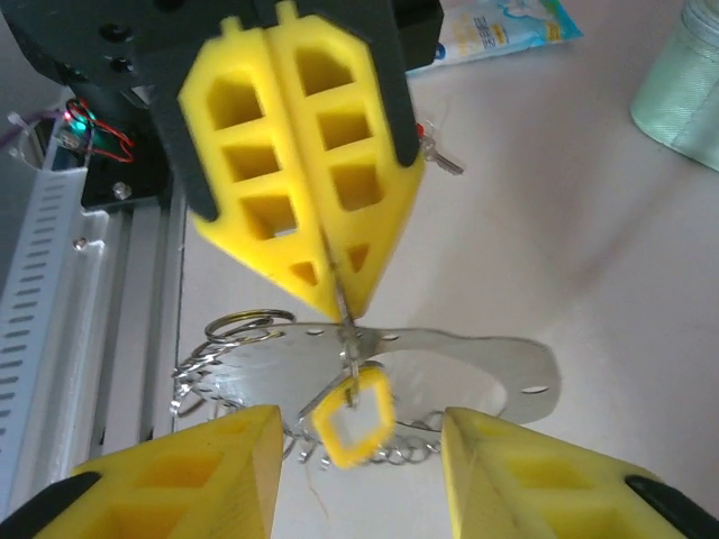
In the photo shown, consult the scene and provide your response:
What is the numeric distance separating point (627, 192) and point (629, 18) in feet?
0.72

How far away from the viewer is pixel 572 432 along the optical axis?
9.53 inches

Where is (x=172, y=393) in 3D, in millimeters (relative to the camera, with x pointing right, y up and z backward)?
(-114, -77, -271)

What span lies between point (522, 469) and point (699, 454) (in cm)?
23.3

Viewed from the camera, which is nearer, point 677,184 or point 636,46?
point 677,184

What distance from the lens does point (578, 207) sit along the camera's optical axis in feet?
1.04

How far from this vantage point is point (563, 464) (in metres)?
0.07

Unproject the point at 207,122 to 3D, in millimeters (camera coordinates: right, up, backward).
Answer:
(-31, 30, -90)

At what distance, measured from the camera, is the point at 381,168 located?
0.09 m

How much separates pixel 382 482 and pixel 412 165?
198 mm

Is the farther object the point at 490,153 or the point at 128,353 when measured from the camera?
the point at 490,153

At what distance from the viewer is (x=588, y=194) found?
0.32 m

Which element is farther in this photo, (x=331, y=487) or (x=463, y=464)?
(x=331, y=487)

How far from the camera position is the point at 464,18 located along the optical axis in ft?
1.36

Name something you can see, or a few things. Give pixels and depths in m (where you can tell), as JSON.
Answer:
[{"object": "yellow key", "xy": [354, 418]}, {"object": "worktop", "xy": [539, 225], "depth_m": 0.311}]

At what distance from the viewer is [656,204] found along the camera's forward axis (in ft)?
1.02

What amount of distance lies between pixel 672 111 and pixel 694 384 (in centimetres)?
19.6

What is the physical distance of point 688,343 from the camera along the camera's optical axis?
0.859ft
